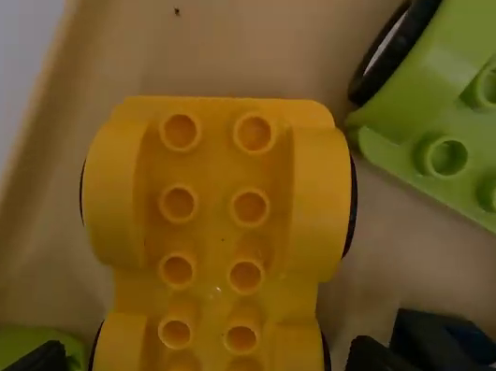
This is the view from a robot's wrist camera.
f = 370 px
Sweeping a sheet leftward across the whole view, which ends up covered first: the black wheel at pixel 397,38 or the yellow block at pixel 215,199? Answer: the black wheel
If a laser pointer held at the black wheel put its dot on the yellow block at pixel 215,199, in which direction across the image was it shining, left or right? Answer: left
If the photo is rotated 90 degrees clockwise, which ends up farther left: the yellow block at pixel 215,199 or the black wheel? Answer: the yellow block
